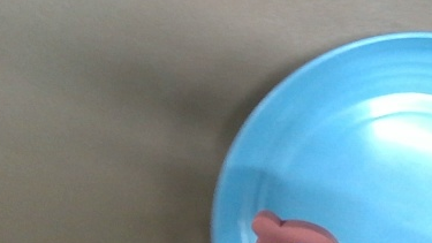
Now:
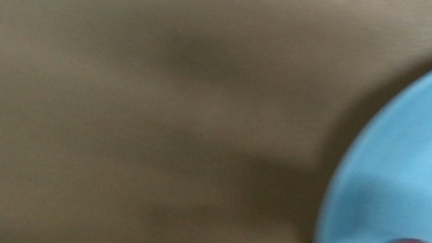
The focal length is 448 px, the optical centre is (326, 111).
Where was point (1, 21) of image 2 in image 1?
out of view
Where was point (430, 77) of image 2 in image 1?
[304, 65]
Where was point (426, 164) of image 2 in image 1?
[310, 150]
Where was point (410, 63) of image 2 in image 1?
[298, 59]
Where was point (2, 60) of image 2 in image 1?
out of view
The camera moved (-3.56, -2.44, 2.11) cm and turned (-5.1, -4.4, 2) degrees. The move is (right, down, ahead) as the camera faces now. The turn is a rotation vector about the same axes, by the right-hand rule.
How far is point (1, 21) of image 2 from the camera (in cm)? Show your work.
In image 1: out of view, so can't triangulate
Depth by eye ≈ 20.3 cm
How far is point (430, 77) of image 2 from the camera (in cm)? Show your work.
In image 1: (304, 65)
Lens distortion: small
Corrected for the turn = (304, 65) rotated by (5.1, 4.4, -2) degrees = (336, 24)
Parallax in x = 336 − 430 = -94 px
Pixels from centre = 336 − 326 = 10 px
Depth = (focal length × move right − pixels from centre × move ahead) / parallax = (448 × (-3.56) − 10 × 2.11) / (-94) = (-1594.88 − 21.1) / (-94) = -1615.98 / (-94) = 17.2 cm
